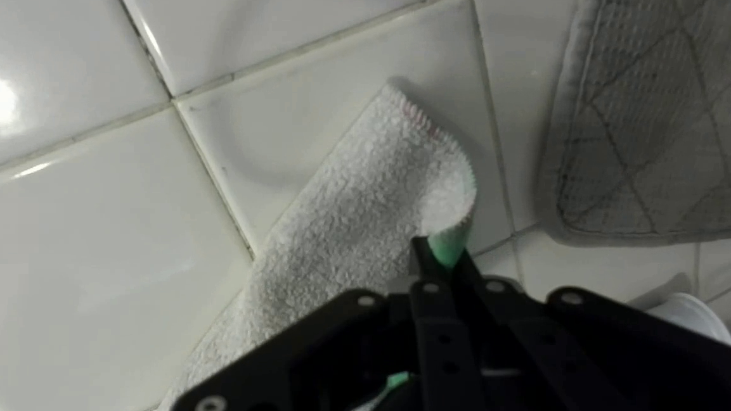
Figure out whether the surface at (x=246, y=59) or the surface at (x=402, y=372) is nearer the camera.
surface at (x=402, y=372)

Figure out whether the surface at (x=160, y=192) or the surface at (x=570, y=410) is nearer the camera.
surface at (x=570, y=410)

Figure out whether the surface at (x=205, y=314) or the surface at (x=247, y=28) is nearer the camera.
surface at (x=247, y=28)

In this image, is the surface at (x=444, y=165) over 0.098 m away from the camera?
yes

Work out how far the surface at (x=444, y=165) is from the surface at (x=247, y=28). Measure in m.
0.083

